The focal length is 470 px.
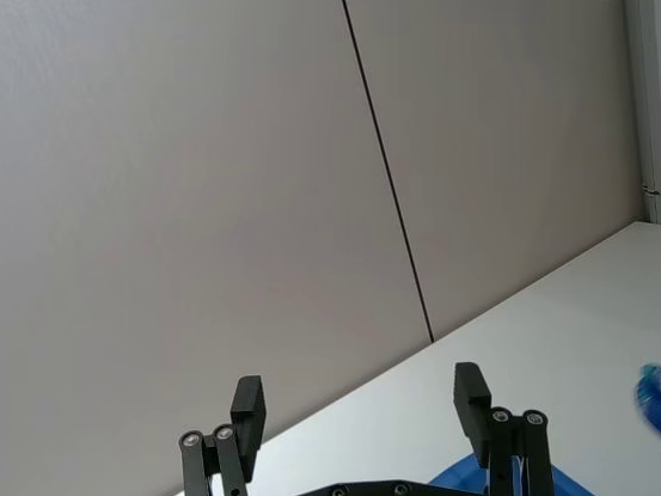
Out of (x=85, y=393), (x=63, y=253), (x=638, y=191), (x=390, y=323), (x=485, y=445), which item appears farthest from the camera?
(x=638, y=191)

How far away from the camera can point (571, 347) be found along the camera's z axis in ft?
1.721

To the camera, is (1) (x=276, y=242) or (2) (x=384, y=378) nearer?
(1) (x=276, y=242)

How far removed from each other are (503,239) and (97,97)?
1.678ft

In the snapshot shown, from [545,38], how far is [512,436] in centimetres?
60.5

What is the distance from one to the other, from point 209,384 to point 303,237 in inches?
7.15

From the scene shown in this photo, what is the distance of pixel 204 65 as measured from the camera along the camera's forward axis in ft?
1.425

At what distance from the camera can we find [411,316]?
595 millimetres

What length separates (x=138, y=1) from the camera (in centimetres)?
40.1

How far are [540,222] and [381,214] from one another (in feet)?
0.867

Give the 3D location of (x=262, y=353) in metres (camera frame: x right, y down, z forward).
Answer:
(-0.074, 0.114, 0.518)

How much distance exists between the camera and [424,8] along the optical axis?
51.9 centimetres

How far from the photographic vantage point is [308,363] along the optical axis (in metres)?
0.545

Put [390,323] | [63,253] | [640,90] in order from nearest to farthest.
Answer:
[63,253] < [390,323] < [640,90]

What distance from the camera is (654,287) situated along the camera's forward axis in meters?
0.580

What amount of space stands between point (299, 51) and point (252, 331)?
0.295 meters

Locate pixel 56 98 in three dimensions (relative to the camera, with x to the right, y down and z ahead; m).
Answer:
(-0.230, -0.126, 0.390)

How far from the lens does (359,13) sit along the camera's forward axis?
48.8 cm

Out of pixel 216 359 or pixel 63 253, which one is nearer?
pixel 63 253

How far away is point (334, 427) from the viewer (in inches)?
20.54

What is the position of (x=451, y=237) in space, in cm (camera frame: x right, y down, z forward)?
(15.4, -1.4, 59.9)

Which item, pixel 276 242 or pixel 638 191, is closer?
pixel 276 242

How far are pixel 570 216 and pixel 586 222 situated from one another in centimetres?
3.7
